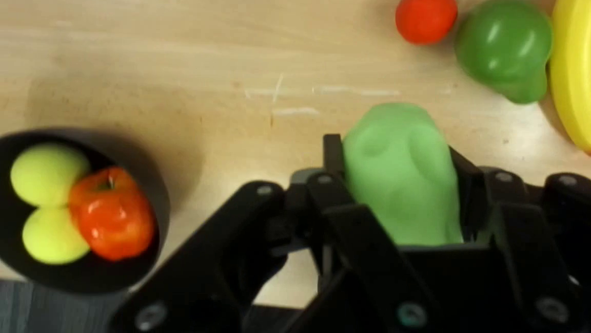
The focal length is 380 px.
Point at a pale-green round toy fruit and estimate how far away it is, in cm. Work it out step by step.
Position in the image: (51, 165)
Edge pixels: (26, 202), (66, 145)
Apparent size = √((66 - 26)² + (202 - 145)²) = 70 px
True size ≈ 5.8 cm
Distance from the camera = focal length · true size / apparent size = 380 · 5.8 / 70 = 31.5 cm
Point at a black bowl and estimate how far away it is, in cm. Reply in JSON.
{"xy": [94, 275], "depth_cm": 36.8}
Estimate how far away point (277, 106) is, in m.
0.345
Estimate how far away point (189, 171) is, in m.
0.377
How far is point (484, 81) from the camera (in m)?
0.281
